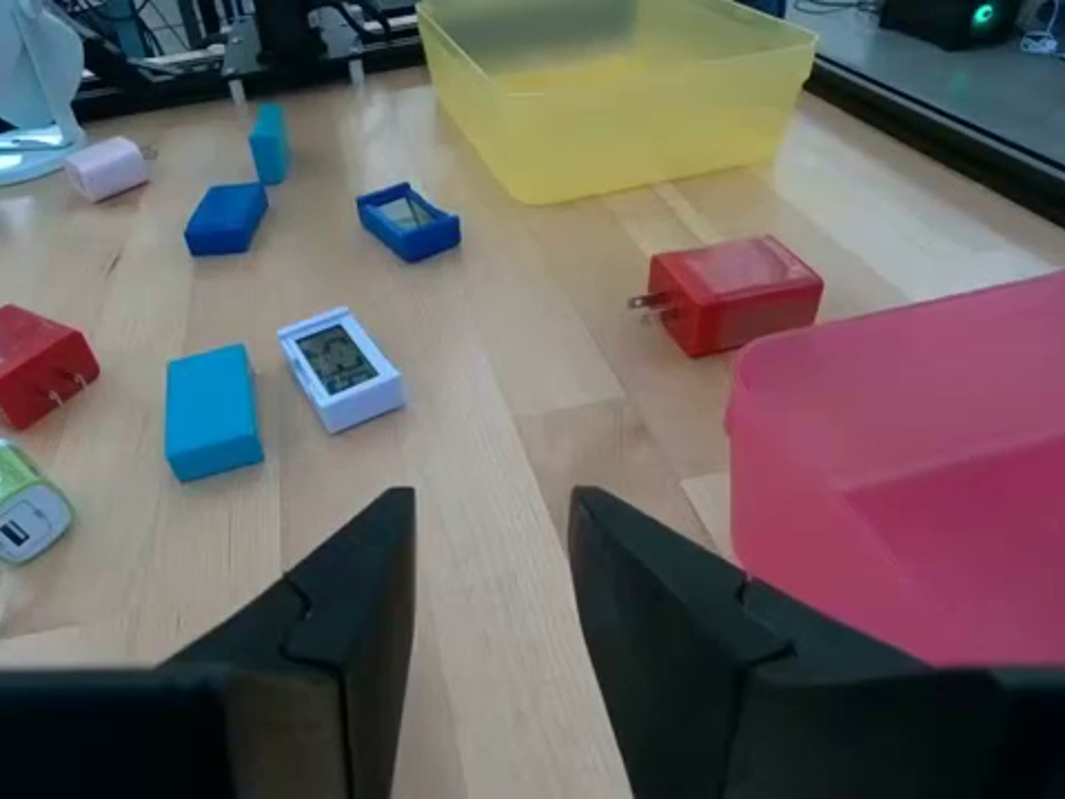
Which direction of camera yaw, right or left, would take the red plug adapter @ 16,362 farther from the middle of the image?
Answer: right
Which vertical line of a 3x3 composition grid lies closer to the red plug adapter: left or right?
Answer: left
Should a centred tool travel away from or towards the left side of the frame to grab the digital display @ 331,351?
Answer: towards
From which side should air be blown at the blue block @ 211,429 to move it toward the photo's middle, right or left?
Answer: left
